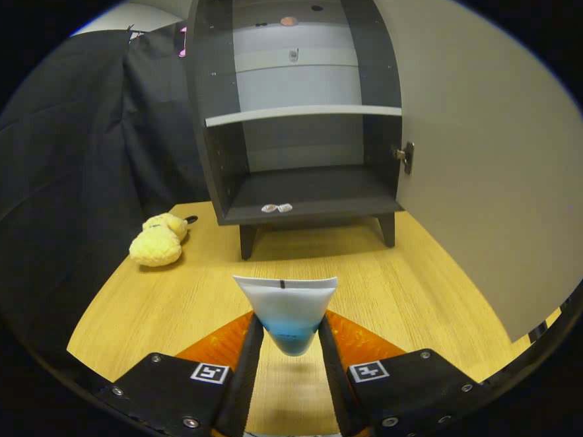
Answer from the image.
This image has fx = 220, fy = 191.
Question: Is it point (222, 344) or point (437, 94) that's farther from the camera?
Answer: point (437, 94)

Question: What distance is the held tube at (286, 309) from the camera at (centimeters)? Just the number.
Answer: 11.1

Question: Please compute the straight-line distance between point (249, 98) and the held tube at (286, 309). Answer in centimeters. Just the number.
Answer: 60.0

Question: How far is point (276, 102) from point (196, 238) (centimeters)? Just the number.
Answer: 47.7

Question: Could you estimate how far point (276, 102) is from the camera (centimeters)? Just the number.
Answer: 51.4

